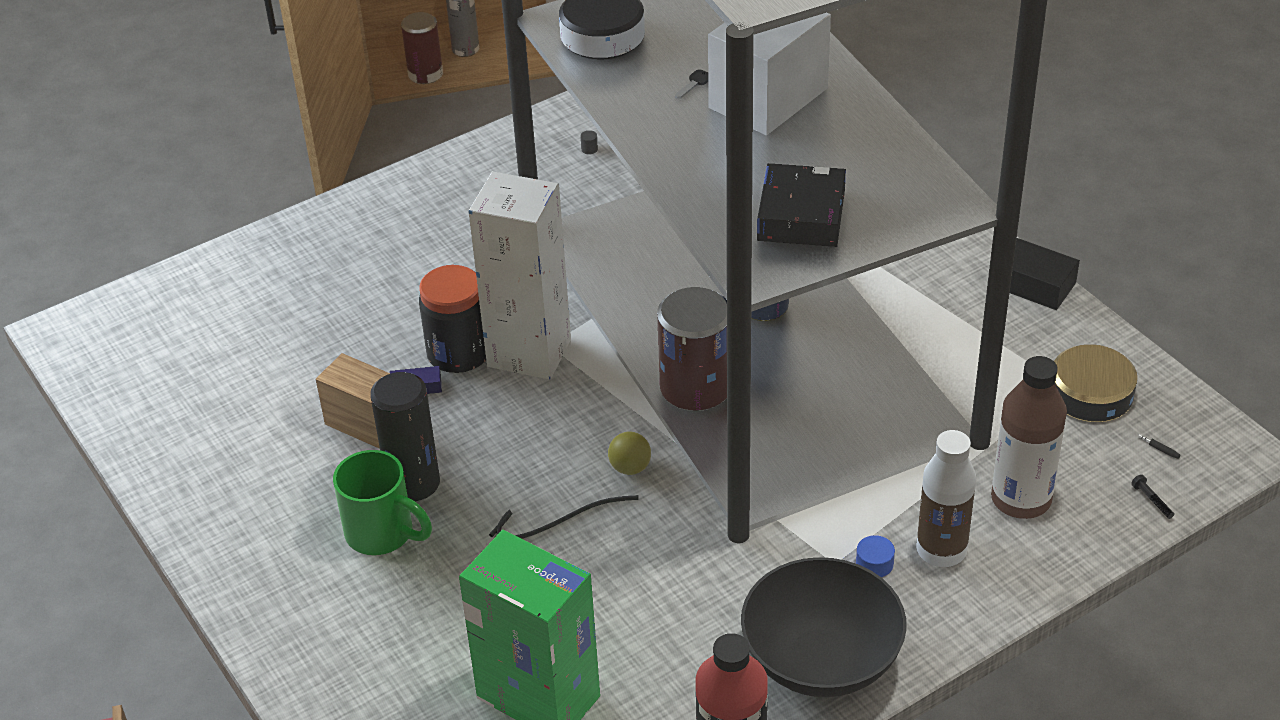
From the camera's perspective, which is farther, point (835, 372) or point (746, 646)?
point (835, 372)

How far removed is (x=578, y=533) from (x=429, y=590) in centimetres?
15.4

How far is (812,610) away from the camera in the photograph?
1.82m

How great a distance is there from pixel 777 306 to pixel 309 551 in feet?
1.82

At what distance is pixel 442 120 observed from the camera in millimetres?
3653

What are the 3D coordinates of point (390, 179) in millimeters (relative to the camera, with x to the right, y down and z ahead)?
(-292, -211, 2313)

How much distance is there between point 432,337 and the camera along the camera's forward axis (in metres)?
2.04

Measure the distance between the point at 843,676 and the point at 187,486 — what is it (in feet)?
2.24

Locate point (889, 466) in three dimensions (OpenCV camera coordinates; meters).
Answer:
(0.246, 0.105, 1.947)

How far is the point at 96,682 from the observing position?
2.75 m

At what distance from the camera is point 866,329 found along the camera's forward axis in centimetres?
209.0

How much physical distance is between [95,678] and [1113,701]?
4.587 feet

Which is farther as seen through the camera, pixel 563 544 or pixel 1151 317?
pixel 1151 317

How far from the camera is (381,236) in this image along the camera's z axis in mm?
2239

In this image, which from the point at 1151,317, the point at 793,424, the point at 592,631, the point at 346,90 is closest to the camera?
the point at 592,631

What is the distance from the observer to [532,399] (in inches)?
80.42

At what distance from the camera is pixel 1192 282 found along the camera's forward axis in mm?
3266

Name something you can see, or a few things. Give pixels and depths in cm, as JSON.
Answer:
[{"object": "cylinder", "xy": [589, 142], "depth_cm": 232.3}, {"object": "bolt", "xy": [1151, 495], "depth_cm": 190.5}]
